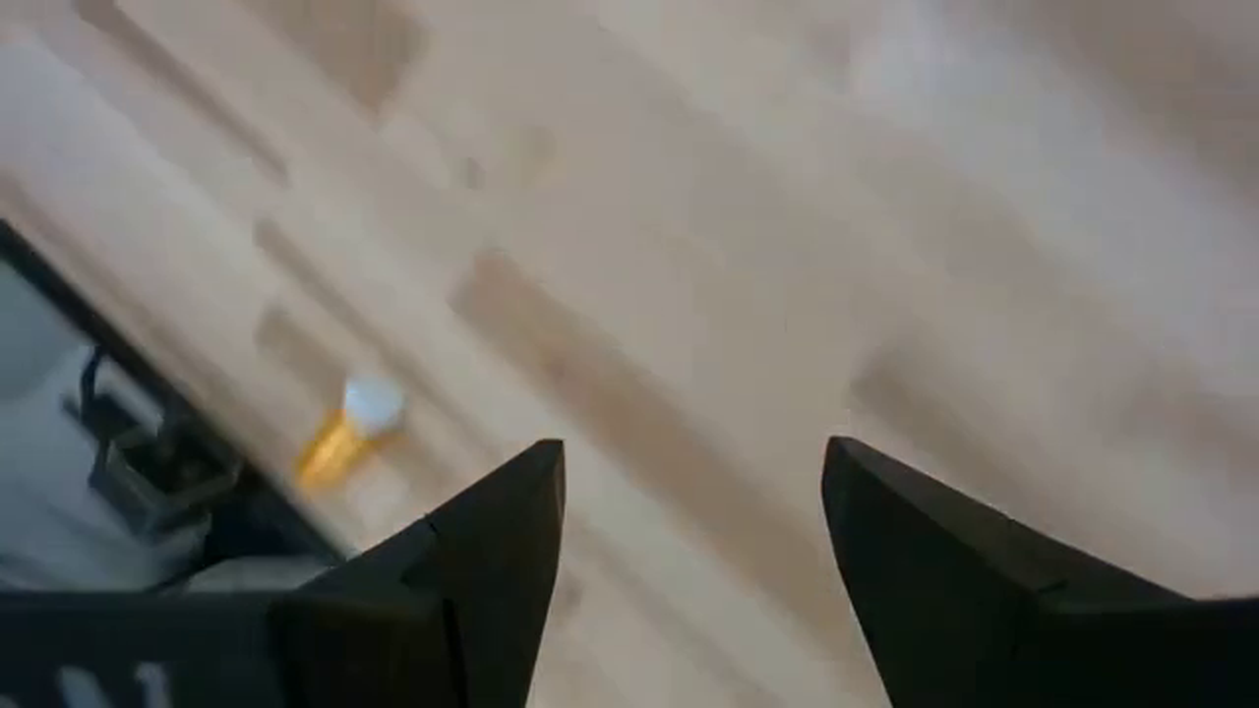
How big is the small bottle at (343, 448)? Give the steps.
Real size ≈ 6.2 cm
Opposite edges: (319, 488), (386, 381)
Size in the image = √((386 - 319)² + (488 - 381)²) = 126 px
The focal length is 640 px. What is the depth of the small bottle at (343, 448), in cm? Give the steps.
Depth = focal length · real size / size in the image = 640 · 6.2 / 126 = 31.5 cm
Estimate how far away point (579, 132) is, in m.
0.26
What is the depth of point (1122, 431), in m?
0.23
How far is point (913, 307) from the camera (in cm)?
23.9
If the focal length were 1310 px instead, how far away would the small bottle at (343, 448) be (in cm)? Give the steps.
Depth = focal length · real size / size in the image = 1310 · 6.2 / 126 = 64.5 cm
